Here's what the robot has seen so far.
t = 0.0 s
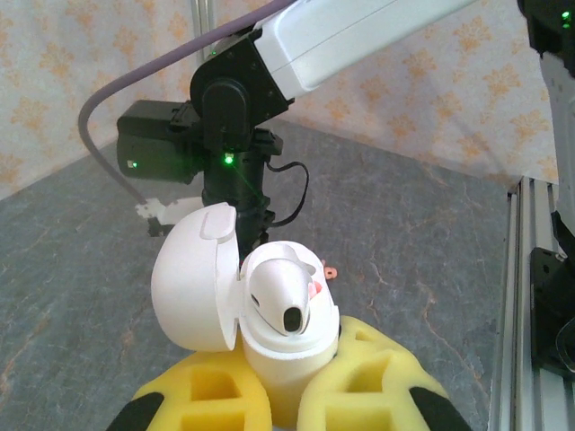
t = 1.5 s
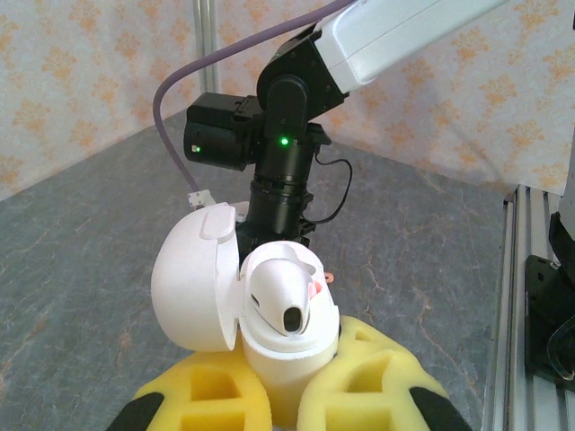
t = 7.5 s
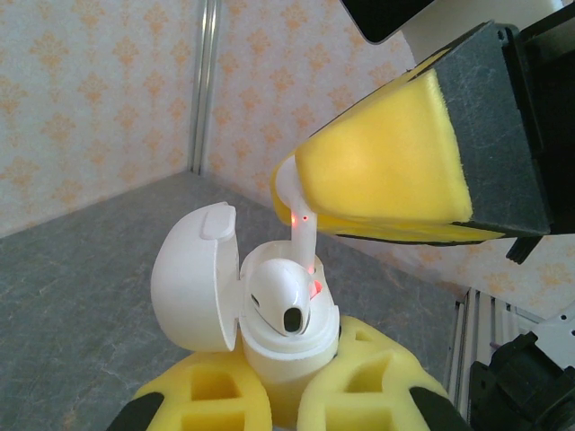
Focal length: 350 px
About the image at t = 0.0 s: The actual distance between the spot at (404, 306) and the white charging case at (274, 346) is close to 40.3 centimetres.
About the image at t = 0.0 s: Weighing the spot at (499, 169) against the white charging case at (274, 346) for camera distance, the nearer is the white charging case at (274, 346).
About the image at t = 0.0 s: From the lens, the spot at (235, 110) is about 25.9 centimetres away.
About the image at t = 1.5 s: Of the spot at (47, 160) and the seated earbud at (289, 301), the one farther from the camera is the spot at (47, 160).
